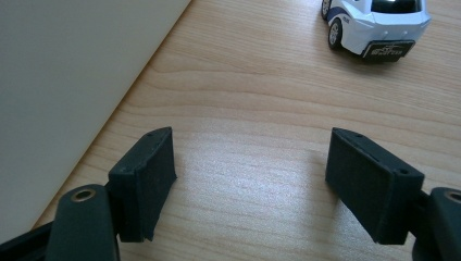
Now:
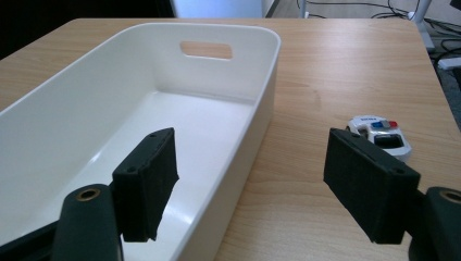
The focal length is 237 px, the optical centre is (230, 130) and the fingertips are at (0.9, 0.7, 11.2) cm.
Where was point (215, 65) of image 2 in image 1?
out of view
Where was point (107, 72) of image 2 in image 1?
out of view
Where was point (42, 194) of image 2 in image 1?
out of view
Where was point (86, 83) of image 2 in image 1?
out of view
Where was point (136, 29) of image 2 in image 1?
out of view
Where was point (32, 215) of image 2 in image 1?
out of view
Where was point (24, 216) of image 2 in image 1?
out of view
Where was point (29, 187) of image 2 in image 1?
out of view
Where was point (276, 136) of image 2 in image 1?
[212, 6]
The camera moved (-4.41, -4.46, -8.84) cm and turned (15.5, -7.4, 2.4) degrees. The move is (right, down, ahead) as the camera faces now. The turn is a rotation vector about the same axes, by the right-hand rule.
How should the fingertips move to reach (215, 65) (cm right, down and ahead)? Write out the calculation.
Match in image 1: out of view, so can't triangulate
Estimated depth ~ 29.6 cm
Right of the camera = (x - centre x) * depth / focal length = (215 - 230) * 29.6 / 237 = -1.9 cm
Down from the camera = (y - centre y) * depth / focal length = (65 - 130) * 29.6 / 237 = -8.1 cm
From the fingertips = (right, down, depth) - fingertips = (-1.9, -8.1, 29.6) - (0.9, 0.7, 11.2) = (-2.8, -8.8, 18.4) cm
Would closing now pinch that exact spot? no
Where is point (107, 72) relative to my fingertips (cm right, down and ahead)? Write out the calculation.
Match in image 1: out of view, so can't triangulate
Estimated depth ~ 27.9 cm
Right of the camera = (x - centre x) * depth / focal length = (107 - 230) * 27.9 / 237 = -14.5 cm
Down from the camera = (y - centre y) * depth / focal length = (72 - 130) * 27.9 / 237 = -6.8 cm
From the fingertips = (right, down, depth) - fingertips = (-14.5, -6.8, 27.9) - (0.9, 0.7, 11.2) = (-15.4, -7.5, 16.7) cm
Would closing now pinch that exact spot? no
